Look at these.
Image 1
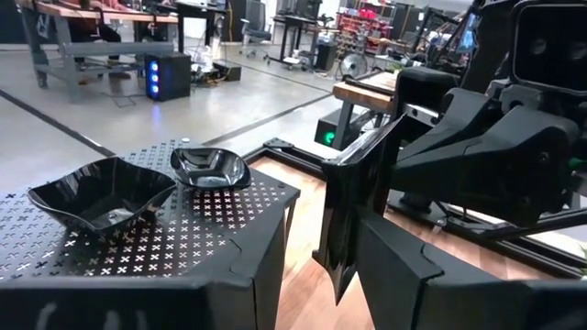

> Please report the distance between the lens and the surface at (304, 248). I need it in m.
0.5 m.
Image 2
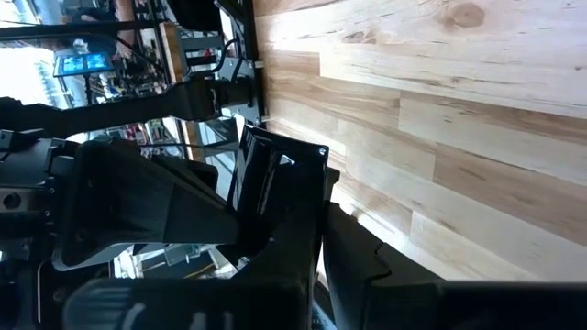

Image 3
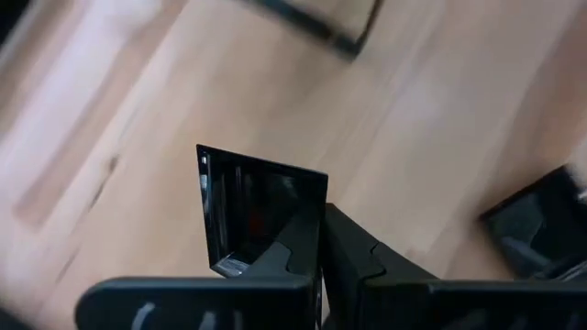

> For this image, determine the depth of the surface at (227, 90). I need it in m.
0.2 m.
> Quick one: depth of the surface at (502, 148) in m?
0.2 m.
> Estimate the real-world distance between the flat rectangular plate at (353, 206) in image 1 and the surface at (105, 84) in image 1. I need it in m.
4.0 m.
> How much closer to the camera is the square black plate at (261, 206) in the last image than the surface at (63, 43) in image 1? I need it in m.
2.5 m.
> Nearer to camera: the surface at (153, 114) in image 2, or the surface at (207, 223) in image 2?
The surface at (207, 223) in image 2.
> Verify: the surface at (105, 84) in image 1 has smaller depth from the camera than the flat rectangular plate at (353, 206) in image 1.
No.
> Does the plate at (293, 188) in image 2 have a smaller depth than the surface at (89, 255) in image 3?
Yes.
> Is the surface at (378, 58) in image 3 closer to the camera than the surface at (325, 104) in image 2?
Yes.
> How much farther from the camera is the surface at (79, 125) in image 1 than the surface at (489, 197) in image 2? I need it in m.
2.1 m.
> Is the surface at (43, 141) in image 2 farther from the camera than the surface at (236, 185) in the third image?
Yes.
